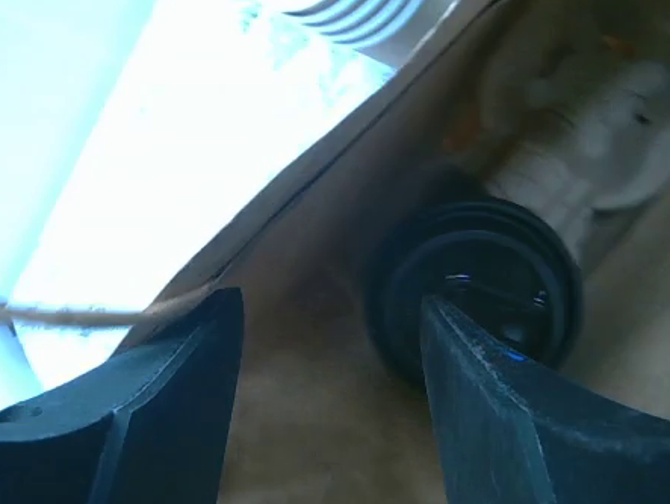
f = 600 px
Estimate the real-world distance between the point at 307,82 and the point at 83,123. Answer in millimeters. 315 mm
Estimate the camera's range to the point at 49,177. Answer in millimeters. 664 mm
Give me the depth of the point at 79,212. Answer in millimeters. 638 mm
